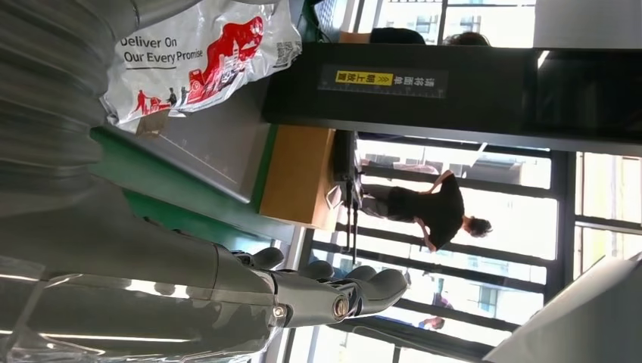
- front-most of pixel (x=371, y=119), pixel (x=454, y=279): Pixel (x=371, y=119)
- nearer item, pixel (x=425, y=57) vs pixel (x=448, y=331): Pixel (x=425, y=57)
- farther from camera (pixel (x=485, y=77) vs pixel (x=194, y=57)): Pixel (x=485, y=77)
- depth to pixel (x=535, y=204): 301.1 centimetres
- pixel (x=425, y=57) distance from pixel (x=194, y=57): 38.2 centimetres
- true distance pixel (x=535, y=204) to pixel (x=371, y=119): 315.6 centimetres
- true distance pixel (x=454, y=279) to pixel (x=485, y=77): 295.5 centimetres
